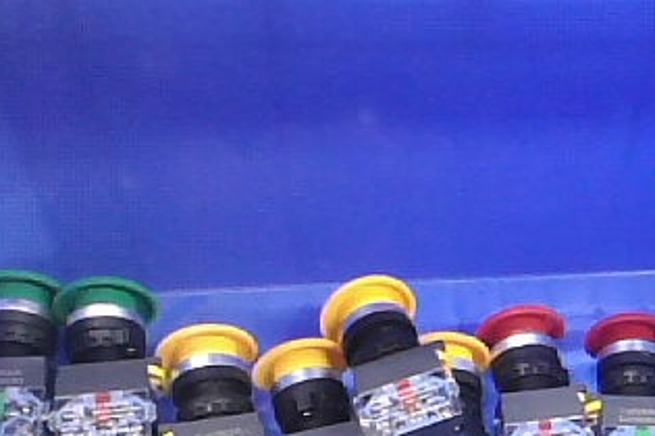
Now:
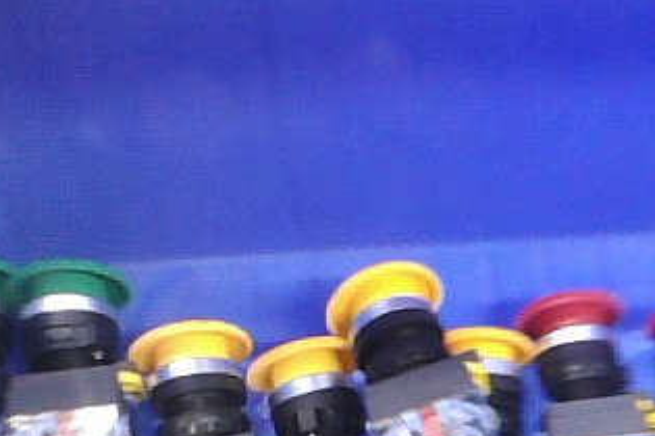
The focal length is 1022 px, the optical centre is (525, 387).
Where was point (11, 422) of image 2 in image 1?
[58, 401]
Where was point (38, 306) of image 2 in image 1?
[81, 313]
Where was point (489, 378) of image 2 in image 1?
[454, 371]
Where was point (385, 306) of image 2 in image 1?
[368, 309]
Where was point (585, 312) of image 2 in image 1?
[532, 323]
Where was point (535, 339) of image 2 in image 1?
[491, 346]
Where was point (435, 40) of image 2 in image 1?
[410, 99]
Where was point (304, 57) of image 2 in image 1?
[308, 111]
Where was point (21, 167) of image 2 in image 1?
[76, 199]
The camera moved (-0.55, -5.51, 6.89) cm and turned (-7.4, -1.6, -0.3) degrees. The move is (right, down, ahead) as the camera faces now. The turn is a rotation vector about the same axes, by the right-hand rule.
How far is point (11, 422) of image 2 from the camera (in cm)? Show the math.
Match in image 1: (58, 401)
Lens distortion: small
Without the rotation = (58, 401) rotated by (7.4, 1.6, 0.3) degrees = (89, 267)
Shift in y = 267 − 422 = -155 px
Pixels from centre = 267 − 387 = -120 px
Depth = (focal length × move down − pixels from centre × move ahead) ÷ shift = (1022 × (-5.51) − (-120) × 6.89) ÷ (-155) = (-5631.22 − (-826.8)) ÷ (-155) = -4804.42 ÷ (-155) = 31.0 cm
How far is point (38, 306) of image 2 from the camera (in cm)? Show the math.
Match in image 1: (81, 313)
Lens distortion: small
Without the rotation = (81, 313) rotated by (7.4, 1.6, 0.3) degrees = (108, 178)
Shift in y = 178 − 306 = -128 px
Pixels from centre = 178 − 387 = -209 px
Depth = (focal length × move down − pixels from centre × move ahead) ÷ shift = (1022 × (-5.51) − (-209) × 6.89) ÷ (-128) = (-5631.22 − (-1440.01)) ÷ (-128) = -4191.21 ÷ (-128) = 32.7 cm
